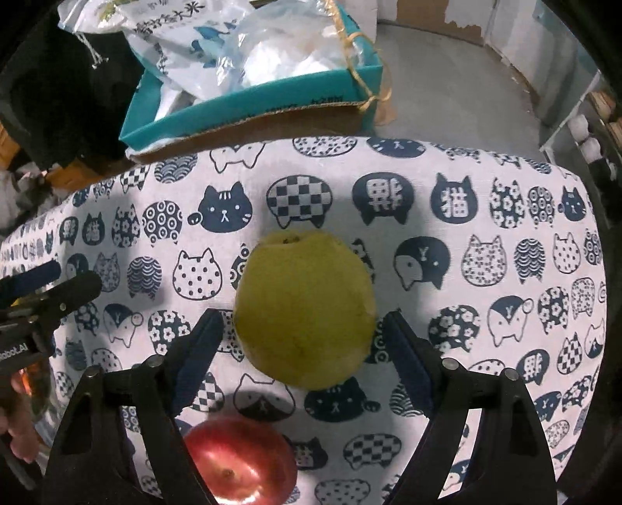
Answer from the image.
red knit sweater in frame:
No.
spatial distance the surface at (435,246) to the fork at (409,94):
Fork not found.
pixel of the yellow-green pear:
(305,310)
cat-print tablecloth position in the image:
(485,217)
